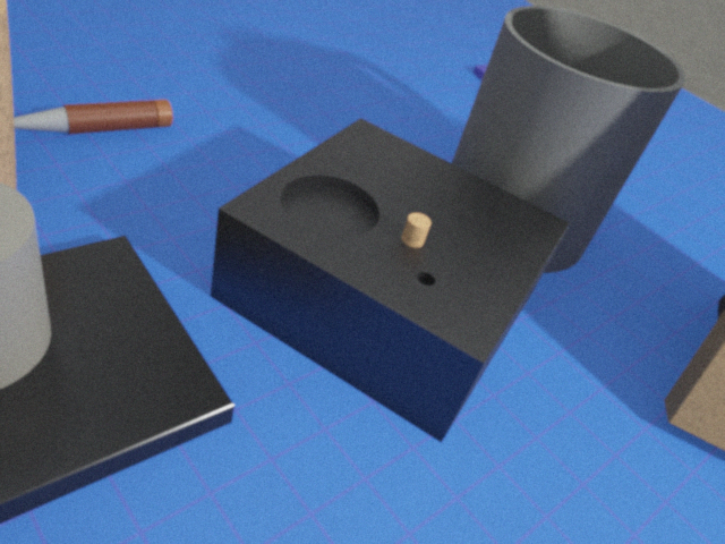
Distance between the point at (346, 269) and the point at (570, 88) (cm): 13.2
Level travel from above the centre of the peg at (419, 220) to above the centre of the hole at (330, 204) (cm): 3.7
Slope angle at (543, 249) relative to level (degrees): 0
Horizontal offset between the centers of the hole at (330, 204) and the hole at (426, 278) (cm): 5.3
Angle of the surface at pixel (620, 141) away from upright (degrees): 0
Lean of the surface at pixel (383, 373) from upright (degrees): 0
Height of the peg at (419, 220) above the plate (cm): 1.0
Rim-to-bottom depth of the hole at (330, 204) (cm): 0.5
